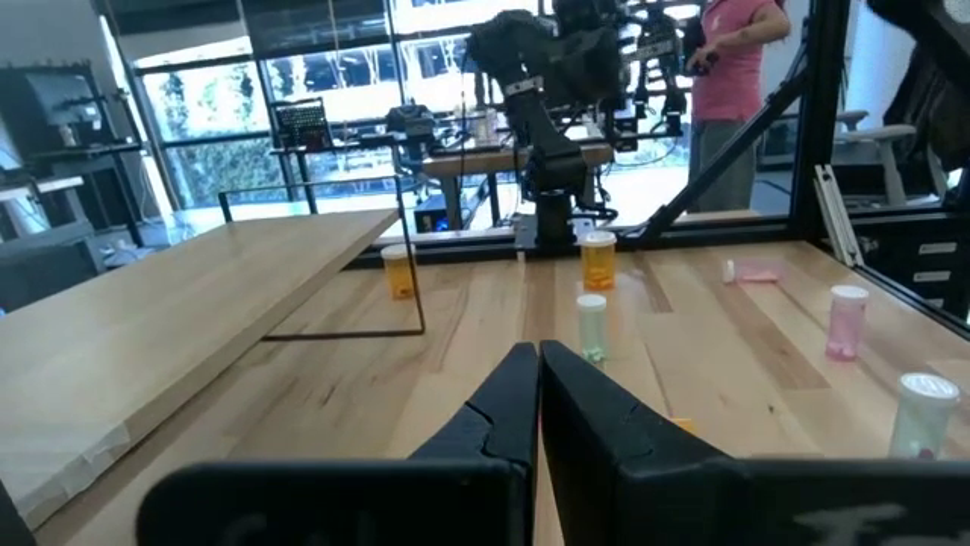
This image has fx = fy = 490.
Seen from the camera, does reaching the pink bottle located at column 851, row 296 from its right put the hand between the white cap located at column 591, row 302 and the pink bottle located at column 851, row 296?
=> No.
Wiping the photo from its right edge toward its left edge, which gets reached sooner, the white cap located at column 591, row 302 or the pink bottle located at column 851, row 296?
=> The pink bottle.
